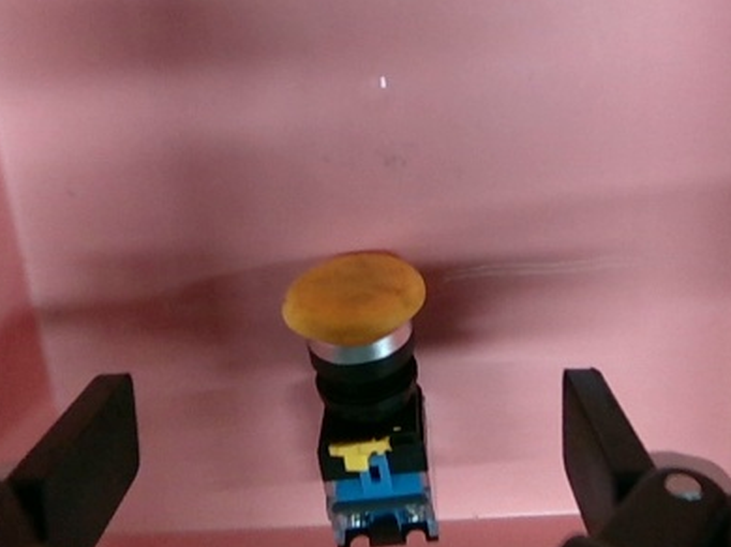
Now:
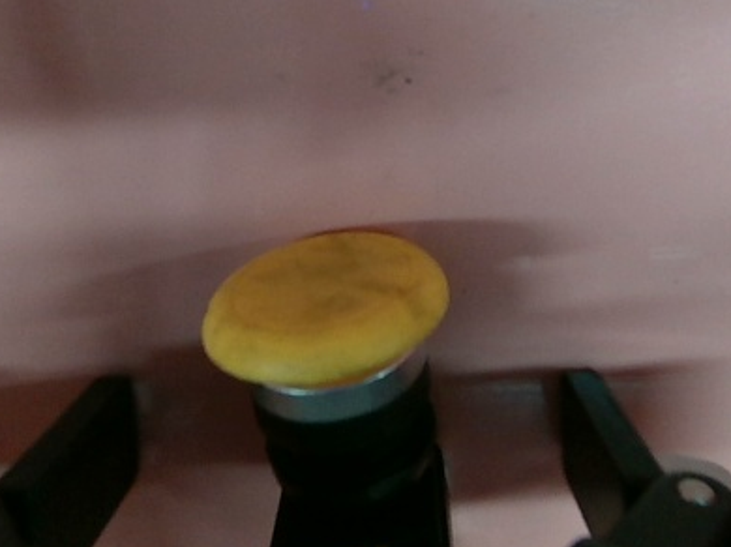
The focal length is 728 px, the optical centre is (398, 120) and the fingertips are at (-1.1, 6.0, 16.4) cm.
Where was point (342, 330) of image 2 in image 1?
[363, 313]
